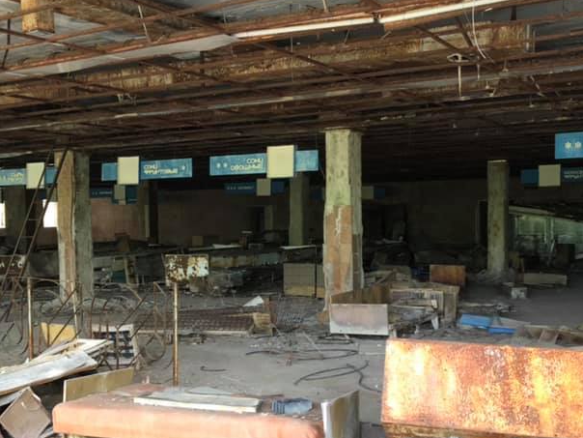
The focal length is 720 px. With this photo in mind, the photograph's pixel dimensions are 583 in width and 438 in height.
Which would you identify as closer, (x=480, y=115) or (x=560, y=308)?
(x=480, y=115)

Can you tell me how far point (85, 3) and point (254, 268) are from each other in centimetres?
1652

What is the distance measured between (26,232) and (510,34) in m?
27.4

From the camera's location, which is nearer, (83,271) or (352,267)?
(352,267)

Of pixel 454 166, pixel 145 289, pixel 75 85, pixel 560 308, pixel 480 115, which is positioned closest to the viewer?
pixel 75 85

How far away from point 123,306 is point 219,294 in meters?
5.36

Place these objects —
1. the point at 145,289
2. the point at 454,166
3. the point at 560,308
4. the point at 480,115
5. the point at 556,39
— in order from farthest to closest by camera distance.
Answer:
the point at 454,166, the point at 145,289, the point at 560,308, the point at 480,115, the point at 556,39

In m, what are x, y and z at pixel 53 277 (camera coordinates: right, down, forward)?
(-7.79, 1.94, 23.41)

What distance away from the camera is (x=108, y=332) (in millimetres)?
11350

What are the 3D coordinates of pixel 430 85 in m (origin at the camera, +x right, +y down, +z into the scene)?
(1.97, -1.89, 10.31)

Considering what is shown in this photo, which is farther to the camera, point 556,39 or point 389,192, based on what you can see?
point 389,192

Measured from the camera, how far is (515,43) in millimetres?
8135

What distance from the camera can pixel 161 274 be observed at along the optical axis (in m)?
24.8

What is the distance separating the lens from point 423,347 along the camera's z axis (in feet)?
19.5

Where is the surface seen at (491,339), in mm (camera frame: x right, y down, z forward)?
(3570, 2152, 12660)

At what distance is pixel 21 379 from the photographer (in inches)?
299

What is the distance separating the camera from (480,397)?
18.9 feet

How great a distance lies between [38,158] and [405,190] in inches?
697

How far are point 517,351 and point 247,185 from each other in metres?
17.5

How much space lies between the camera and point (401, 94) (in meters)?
11.5

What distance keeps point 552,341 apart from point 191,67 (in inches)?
279

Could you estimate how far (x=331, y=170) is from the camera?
1531 cm

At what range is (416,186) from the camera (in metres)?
33.4
